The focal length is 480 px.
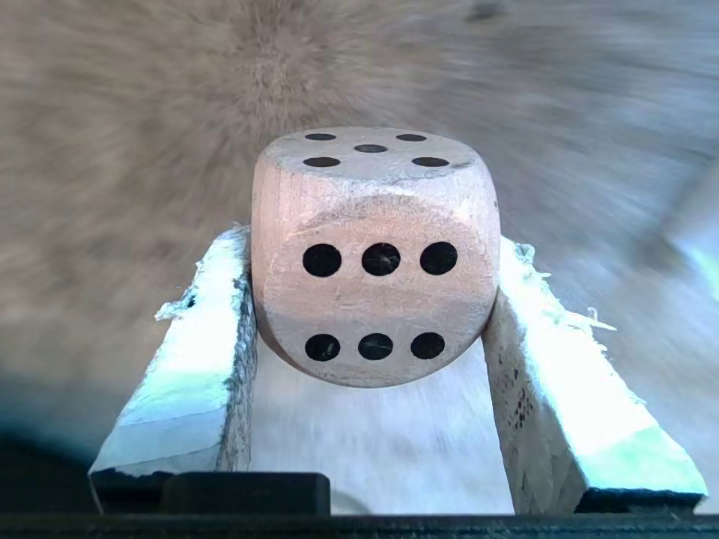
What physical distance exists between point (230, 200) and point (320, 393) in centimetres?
22.3

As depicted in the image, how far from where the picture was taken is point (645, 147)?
38.7cm

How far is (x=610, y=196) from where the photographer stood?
40.6 centimetres

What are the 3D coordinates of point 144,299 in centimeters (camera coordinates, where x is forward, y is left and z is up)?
(41.4, 19.0, -2.7)

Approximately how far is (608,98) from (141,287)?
399 mm

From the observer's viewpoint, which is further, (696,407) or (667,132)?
(696,407)

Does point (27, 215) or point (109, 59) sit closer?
point (109, 59)

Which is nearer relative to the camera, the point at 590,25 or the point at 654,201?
the point at 590,25

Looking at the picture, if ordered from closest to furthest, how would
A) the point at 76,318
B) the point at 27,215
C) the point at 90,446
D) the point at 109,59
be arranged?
the point at 109,59 < the point at 27,215 < the point at 76,318 < the point at 90,446

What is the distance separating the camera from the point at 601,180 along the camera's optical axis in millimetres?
397

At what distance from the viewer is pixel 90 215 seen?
1.215 ft

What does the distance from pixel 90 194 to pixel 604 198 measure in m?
0.41

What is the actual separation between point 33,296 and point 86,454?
21.3cm

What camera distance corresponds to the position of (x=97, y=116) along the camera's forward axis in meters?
0.33

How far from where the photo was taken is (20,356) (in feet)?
1.42

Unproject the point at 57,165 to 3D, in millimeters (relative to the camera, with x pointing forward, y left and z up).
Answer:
(348, 227, 79)

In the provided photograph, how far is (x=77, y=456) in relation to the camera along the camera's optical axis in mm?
502

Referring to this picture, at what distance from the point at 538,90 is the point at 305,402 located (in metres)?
0.35

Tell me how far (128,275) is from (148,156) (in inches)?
4.32

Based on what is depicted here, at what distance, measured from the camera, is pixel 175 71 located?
0.33 metres

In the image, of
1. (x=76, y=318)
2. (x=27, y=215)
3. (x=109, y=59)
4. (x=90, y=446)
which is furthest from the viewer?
(x=90, y=446)

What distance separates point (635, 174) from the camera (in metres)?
0.40

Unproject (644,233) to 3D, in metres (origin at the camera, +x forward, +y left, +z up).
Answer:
(0.427, -0.241, 0.031)
